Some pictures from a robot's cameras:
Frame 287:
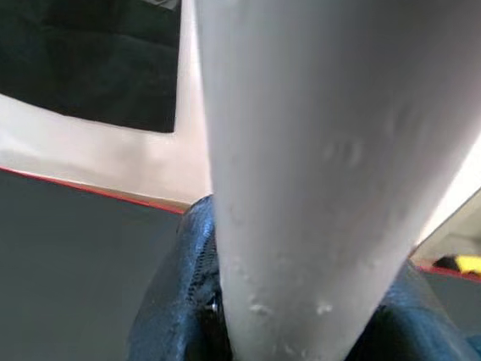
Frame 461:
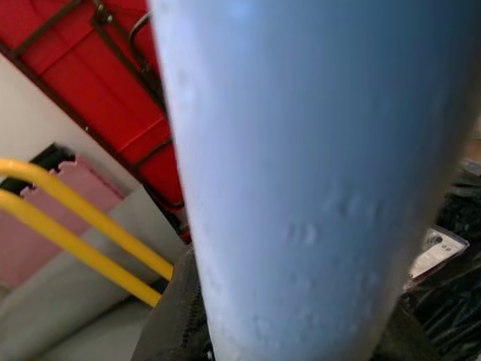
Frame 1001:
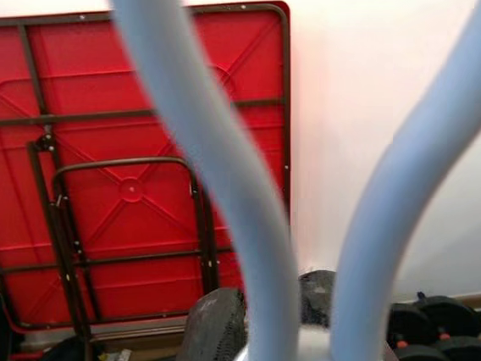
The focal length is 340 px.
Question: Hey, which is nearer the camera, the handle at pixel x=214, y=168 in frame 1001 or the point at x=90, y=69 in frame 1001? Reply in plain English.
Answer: The handle at pixel x=214, y=168 in frame 1001 is closest.

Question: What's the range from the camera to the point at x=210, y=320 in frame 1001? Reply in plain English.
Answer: I'd estimate 7.3 centimeters.

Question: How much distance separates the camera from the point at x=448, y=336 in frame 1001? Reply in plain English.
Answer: It's roughly 93.6 centimeters from the lens.

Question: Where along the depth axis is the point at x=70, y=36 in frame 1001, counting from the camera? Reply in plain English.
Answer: Its depth is about 73.3 centimeters.

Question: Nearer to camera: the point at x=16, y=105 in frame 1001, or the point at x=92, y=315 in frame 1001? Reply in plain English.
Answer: It looks like the point at x=16, y=105 in frame 1001 is nearer.

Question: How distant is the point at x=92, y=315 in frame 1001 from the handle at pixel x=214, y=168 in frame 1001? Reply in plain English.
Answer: 112.8 centimeters or so.

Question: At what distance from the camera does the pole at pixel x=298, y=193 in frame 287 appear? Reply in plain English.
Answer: 5.3 centimeters, roughly.

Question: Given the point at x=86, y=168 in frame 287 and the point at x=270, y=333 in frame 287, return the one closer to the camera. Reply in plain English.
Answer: The point at x=270, y=333 in frame 287 is closest.

